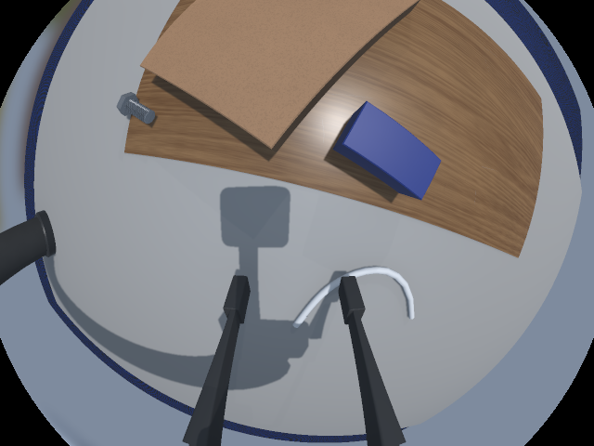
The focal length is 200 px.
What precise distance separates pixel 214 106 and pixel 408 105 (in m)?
0.137

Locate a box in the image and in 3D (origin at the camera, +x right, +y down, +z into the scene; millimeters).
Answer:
(268,55), at (-17, -99, 87)

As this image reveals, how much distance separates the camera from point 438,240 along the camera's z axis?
0.480 ft

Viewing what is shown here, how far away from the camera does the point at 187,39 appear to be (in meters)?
0.080

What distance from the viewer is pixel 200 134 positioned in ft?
0.410

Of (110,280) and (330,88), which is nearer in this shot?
(330,88)

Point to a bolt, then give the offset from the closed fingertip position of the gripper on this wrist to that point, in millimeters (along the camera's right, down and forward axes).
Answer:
[135, 108], offset (-129, -139, -39)

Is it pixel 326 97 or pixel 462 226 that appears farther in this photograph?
pixel 462 226

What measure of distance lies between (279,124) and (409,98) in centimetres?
10.6

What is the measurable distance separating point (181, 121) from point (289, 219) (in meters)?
0.116

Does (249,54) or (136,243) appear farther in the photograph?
(136,243)

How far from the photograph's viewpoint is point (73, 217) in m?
0.147

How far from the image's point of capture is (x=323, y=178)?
0.438 feet

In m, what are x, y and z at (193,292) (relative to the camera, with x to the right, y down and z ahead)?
(-0.099, 0.066, 0.164)

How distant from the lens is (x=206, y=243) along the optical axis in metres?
0.150

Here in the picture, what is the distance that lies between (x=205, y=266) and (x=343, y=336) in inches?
5.95

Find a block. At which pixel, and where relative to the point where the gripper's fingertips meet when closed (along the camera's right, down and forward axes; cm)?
(388, 151), offset (5.3, -8.5, -4.5)

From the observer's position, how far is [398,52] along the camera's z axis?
102mm

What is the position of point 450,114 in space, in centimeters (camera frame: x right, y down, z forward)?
(13.0, -9.2, 11.4)

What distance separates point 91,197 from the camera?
13.9cm
